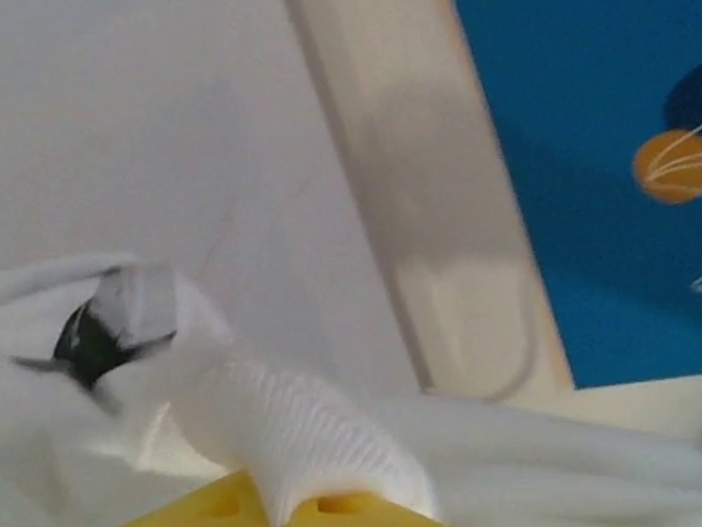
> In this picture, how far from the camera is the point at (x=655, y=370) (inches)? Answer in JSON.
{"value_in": 26.1}
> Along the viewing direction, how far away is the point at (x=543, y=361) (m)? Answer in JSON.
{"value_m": 0.700}
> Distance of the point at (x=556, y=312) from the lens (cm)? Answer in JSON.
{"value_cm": 68.0}
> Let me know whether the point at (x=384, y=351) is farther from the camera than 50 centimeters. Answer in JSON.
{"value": true}
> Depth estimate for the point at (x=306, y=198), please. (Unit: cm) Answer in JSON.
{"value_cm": 57.1}
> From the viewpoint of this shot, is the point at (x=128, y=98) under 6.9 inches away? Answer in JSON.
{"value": false}
